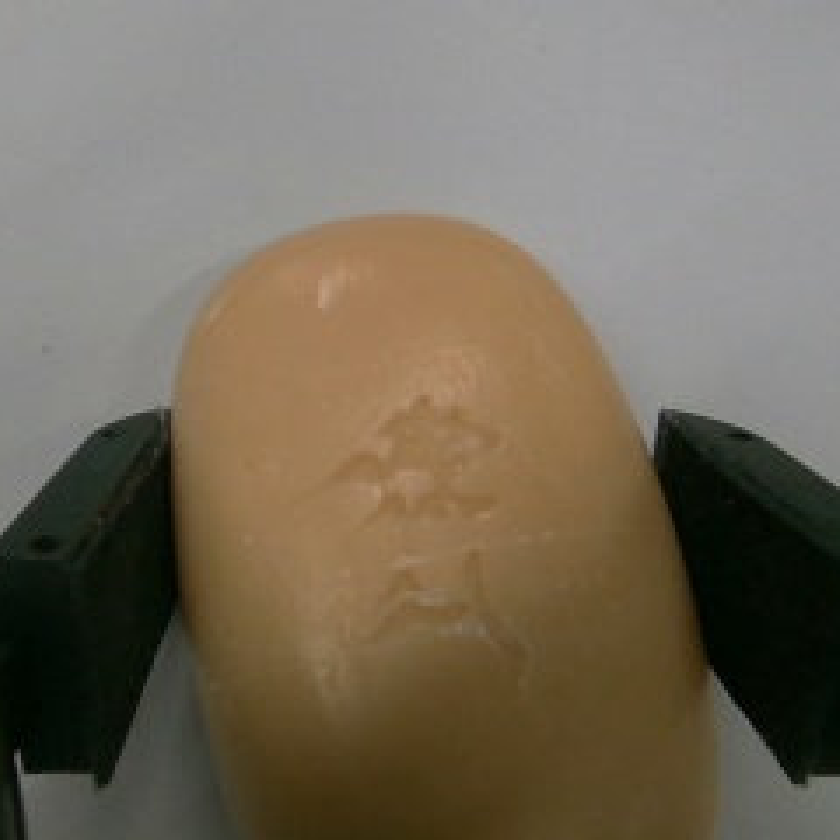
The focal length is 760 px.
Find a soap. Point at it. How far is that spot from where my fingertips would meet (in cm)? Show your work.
Where the fingertips would meet: pixel (405, 463), depth: about 11.2 cm
Soap: pixel (435, 593), depth: about 6.7 cm
Ahead = object depth - fingertip depth = 6.7 - 11.2 = -4.5 cm
Right of the fingertips: about -0.2 cm
Down from the fingertips: about 0.9 cm
Total distance = sqrt(ahead^2 + right^2 + down^2) = sqrt((-4.5)^2 + (-0.2)^2 + 0.9^2) = 4.6 cm
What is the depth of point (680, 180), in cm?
12.1
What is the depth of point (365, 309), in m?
0.08
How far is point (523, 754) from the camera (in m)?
0.07
